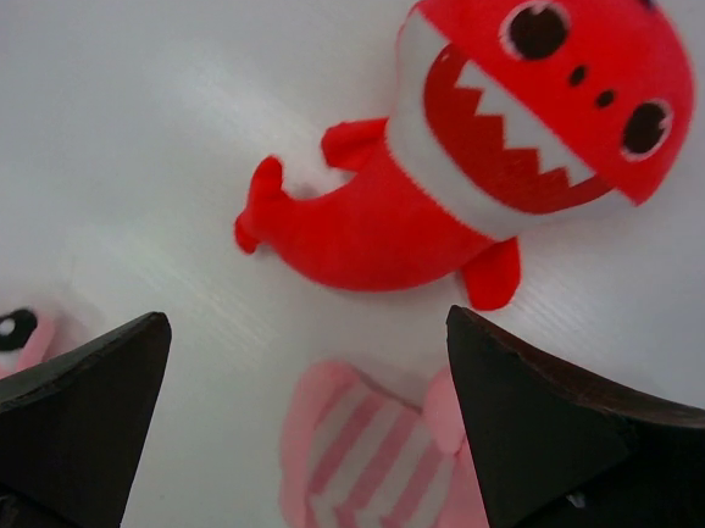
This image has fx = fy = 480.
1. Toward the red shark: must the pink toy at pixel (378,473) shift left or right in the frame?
right
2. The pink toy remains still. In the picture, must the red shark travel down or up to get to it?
down
